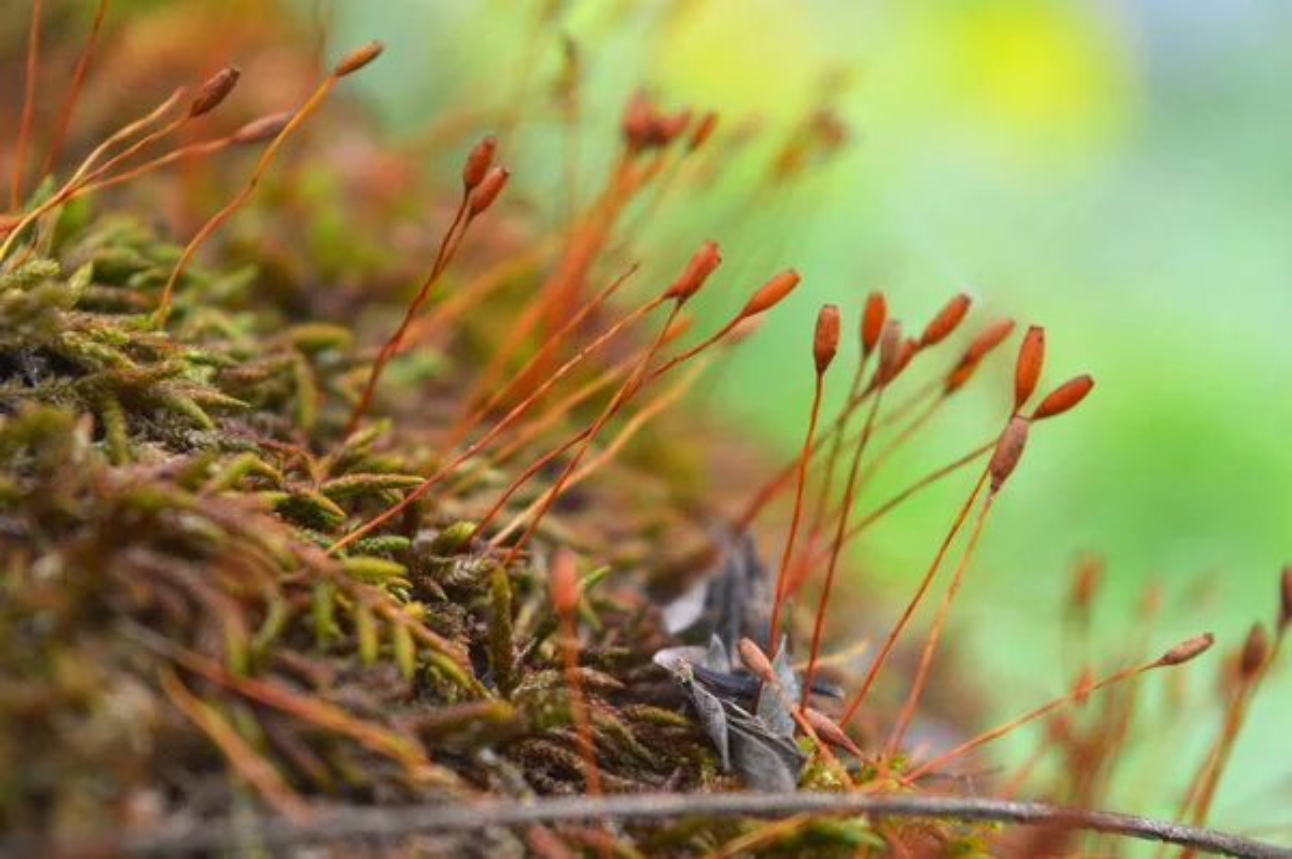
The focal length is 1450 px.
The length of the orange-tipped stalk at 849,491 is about 1.2cm.
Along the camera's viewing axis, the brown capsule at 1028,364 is 4.4cm out.
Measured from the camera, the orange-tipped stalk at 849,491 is 4.5cm away.
